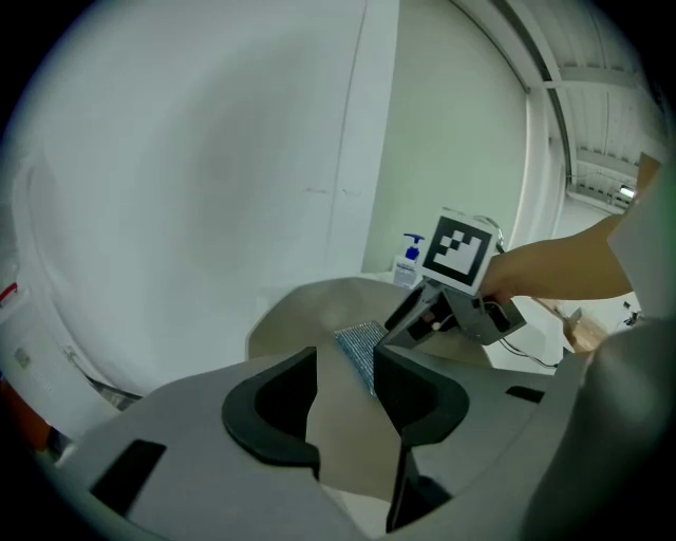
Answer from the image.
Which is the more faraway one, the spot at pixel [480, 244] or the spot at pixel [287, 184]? spot at pixel [287, 184]
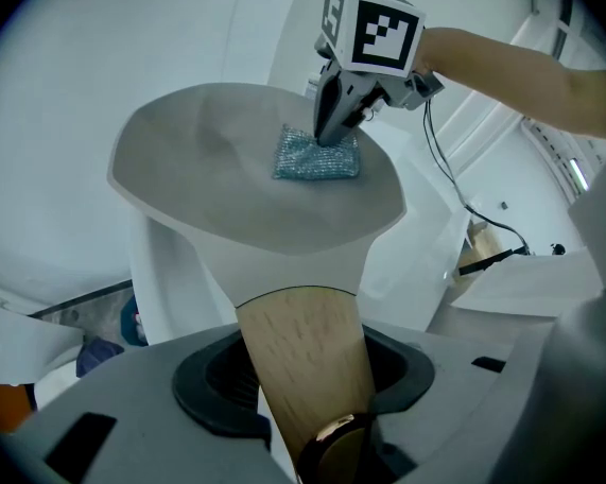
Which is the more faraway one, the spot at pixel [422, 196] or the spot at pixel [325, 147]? spot at pixel [422, 196]
